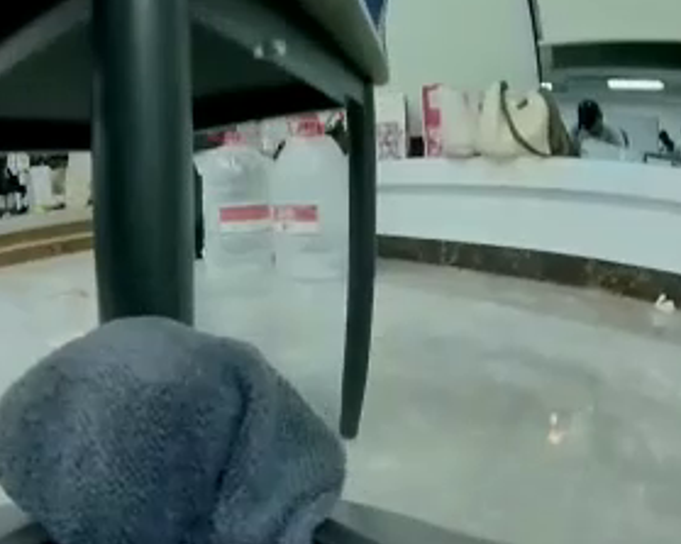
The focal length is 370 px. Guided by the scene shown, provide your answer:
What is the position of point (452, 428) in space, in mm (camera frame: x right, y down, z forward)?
(155, 197, 483)

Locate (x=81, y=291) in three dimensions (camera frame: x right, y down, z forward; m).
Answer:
(-0.886, 0.054, 1.071)

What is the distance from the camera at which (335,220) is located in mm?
1184

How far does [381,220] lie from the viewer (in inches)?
62.35

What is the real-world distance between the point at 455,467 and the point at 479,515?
0.073m

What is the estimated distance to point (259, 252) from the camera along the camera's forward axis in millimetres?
1348

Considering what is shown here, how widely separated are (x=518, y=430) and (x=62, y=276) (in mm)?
1661

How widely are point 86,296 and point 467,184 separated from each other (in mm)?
1364

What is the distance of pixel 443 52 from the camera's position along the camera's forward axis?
150.6 centimetres

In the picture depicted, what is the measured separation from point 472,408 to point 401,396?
10.2 centimetres

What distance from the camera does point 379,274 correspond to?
131.9 centimetres

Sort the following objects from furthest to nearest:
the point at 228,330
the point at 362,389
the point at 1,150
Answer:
the point at 228,330 > the point at 362,389 > the point at 1,150

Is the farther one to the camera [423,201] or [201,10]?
[423,201]

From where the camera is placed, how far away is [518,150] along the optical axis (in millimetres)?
1232

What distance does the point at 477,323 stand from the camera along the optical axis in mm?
879

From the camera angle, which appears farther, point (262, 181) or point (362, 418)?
point (262, 181)

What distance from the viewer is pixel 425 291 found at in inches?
44.32
